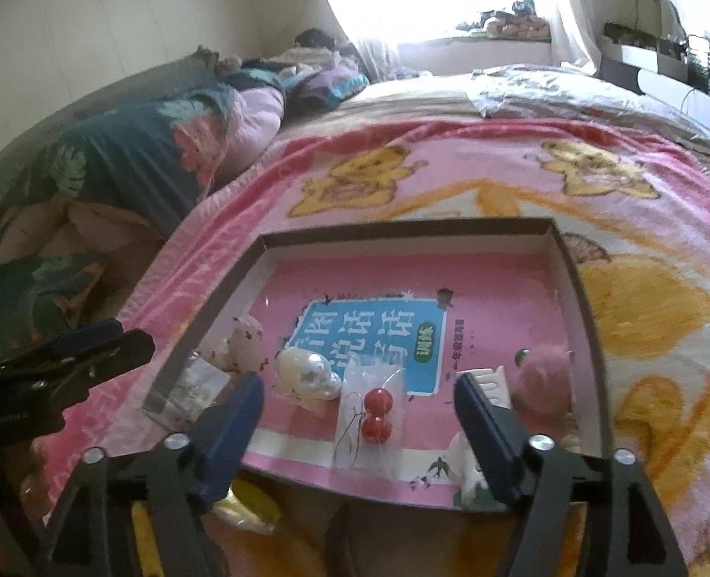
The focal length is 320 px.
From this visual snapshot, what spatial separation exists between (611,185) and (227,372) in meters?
0.491

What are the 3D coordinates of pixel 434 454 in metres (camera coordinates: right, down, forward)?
(0.045, 0.095, 0.160)

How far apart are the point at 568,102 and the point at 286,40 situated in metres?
2.499

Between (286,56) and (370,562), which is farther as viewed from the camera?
(286,56)

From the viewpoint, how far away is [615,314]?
0.187m

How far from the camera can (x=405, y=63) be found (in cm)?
212.4

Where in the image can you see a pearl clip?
(308, 374)

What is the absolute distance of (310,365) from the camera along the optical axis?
0.183m

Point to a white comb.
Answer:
(488,387)

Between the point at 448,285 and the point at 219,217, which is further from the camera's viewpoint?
the point at 219,217

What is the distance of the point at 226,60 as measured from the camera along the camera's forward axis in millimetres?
1530

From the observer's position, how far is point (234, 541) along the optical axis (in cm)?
13.9

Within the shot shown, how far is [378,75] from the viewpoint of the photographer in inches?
82.44

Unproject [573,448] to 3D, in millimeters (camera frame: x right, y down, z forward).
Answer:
(124, 90, 131)

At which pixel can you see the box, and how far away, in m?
(576, 289), 0.182 m

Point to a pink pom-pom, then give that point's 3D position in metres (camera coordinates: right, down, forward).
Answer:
(542, 379), at (0.099, 0.047, 0.142)

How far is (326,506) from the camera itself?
15.2 centimetres

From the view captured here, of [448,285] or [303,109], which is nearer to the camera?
[448,285]

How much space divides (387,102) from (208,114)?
0.682 metres

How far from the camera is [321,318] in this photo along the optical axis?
0.267m

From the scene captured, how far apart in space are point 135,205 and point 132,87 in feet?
4.637
